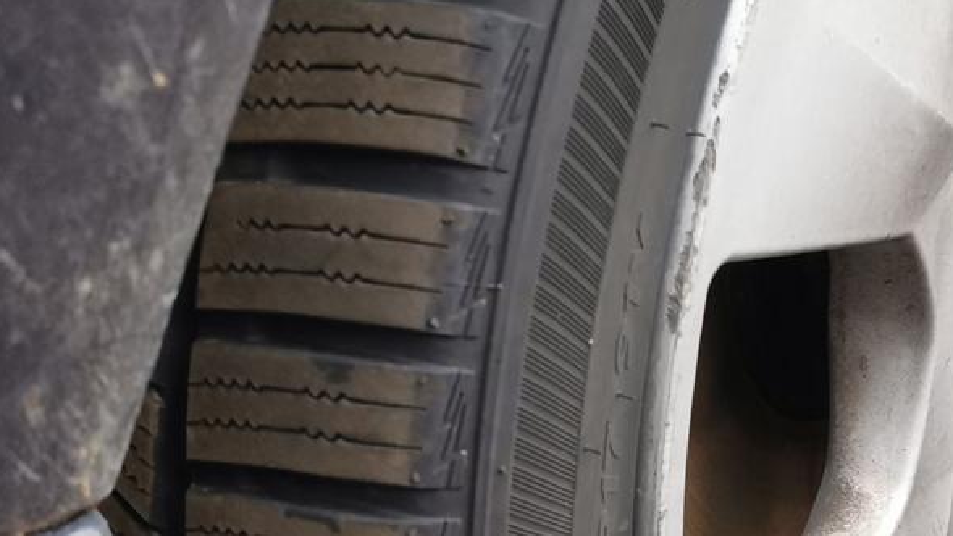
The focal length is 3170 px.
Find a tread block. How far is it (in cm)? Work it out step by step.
Location: (386, 75)
Opposite edges: (251, 75), (527, 78)
Size in the image = sqrt((527 - 251)**2 + (78 - 75)**2) = 276 px
Real size ~ 6.0 cm
Distance = focal length * real size / size in the image = 3170 * 6.0 / 276 = 68.9 cm
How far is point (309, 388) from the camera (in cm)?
70.8
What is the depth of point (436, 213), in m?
0.694
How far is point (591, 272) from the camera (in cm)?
71.9
